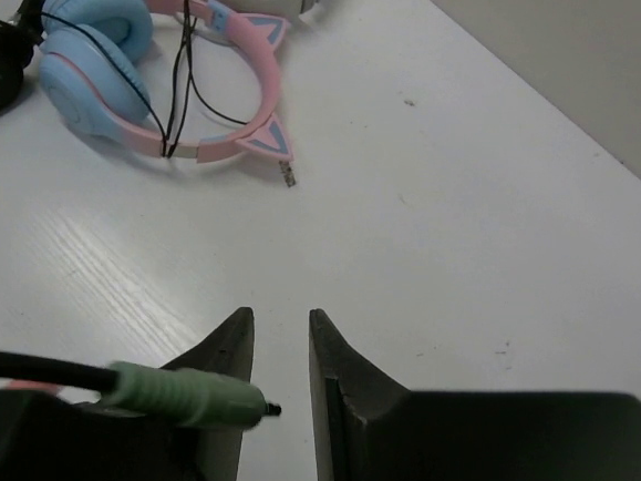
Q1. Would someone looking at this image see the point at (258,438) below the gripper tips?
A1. Yes.

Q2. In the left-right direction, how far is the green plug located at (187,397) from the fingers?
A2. Left 0.5 inches.

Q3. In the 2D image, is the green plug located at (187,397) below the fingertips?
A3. Yes.

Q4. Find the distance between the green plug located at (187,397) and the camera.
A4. Roughly 2.9 inches.

